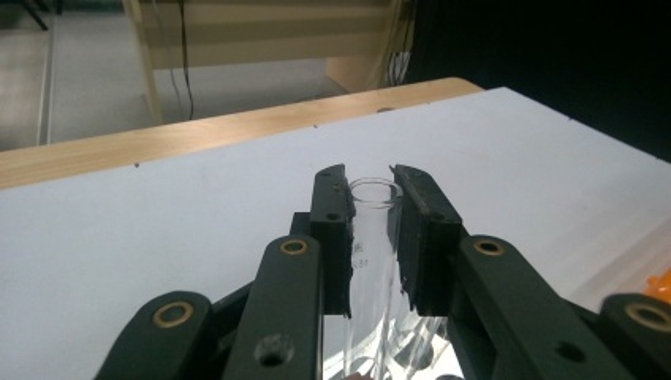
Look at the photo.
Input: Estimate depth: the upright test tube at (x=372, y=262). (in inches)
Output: Depth: 3.5 inches.
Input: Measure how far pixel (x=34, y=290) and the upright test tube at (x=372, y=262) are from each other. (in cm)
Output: Close to 24.1 centimeters.
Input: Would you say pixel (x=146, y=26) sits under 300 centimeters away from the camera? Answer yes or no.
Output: yes
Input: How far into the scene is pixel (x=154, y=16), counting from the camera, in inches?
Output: Somewhere near 48.9 inches.
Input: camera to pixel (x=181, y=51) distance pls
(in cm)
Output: Close to 135.2 centimeters.
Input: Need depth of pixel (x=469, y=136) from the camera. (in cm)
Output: I'd estimate 45.2 centimeters.
